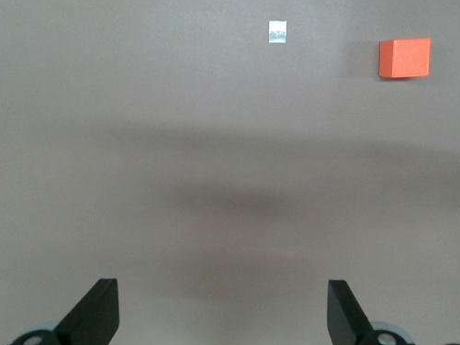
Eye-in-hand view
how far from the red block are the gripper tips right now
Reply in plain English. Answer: Approximately 16.3 inches.
